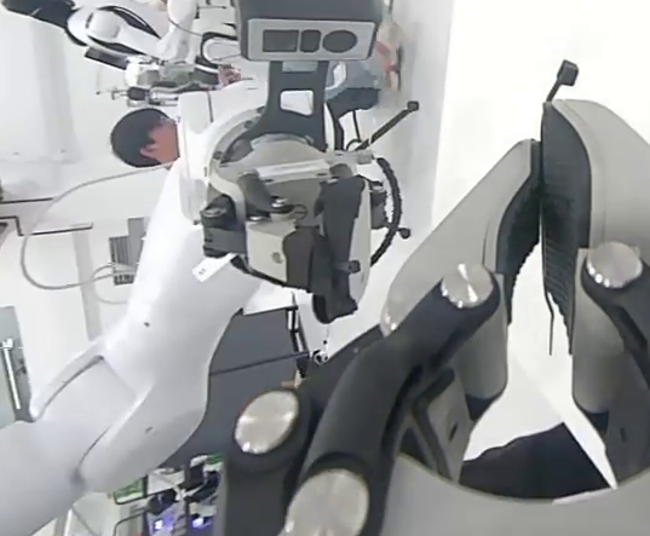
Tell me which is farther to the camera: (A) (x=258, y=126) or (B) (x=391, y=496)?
(A) (x=258, y=126)

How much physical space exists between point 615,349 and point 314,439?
43 millimetres

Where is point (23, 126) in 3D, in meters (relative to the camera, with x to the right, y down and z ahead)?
(-2.772, -1.519, 6.628)

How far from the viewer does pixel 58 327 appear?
6.930 m

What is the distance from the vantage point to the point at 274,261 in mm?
273

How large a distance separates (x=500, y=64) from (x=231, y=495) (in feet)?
1.496

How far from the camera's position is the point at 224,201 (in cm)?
31.3

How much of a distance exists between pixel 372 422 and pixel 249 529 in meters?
0.015

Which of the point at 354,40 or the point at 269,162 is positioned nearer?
the point at 354,40

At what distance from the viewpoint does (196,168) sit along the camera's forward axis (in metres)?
0.421

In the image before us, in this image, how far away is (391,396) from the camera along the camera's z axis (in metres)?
0.077

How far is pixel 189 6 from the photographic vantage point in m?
2.628

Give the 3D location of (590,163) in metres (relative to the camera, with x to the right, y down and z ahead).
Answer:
(0.048, -0.018, 0.093)

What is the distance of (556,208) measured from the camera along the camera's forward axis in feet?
0.350

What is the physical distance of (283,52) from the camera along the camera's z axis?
0.297 metres

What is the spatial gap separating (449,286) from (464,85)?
497 mm

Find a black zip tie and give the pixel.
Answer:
[561,70]
